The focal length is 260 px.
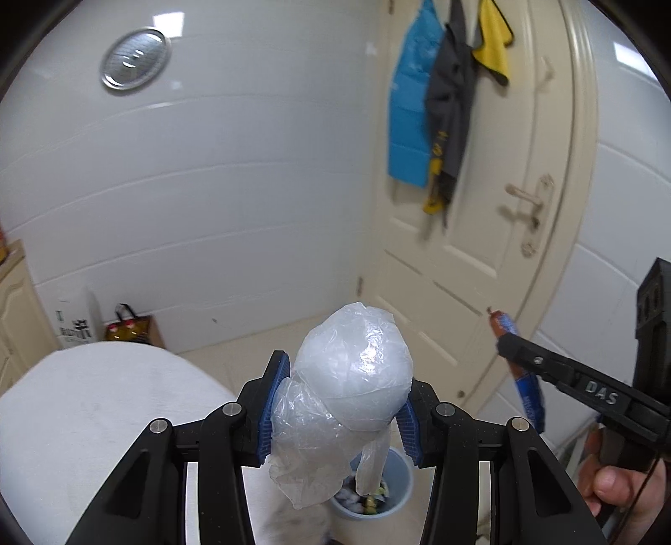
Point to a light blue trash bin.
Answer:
(399, 491)

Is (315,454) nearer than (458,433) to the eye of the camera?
No

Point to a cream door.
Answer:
(482, 260)

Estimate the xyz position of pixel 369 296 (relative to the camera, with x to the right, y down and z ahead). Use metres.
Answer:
(0.199, 0.088, 1.414)

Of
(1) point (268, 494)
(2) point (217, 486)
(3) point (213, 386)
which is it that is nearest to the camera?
(2) point (217, 486)

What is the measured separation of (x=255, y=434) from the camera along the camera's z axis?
6.6 cm

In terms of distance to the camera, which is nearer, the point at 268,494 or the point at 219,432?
the point at 219,432

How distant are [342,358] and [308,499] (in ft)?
0.285

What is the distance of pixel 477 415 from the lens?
3.206ft

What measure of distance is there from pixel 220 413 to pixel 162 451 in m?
0.024

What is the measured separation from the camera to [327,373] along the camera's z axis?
3.47 inches

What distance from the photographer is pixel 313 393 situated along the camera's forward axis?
8.8 centimetres

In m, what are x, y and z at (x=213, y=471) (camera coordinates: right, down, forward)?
(-0.028, 0.045, 0.045)

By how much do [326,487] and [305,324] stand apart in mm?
1258

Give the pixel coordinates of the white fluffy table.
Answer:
(84, 402)

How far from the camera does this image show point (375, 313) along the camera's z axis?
0.353 feet

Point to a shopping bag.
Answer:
[125, 327]

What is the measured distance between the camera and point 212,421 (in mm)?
65

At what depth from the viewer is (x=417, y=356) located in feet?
4.228

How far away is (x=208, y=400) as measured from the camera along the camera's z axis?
0.867ft

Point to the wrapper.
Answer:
[501,325]

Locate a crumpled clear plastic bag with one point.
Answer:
[352, 377]
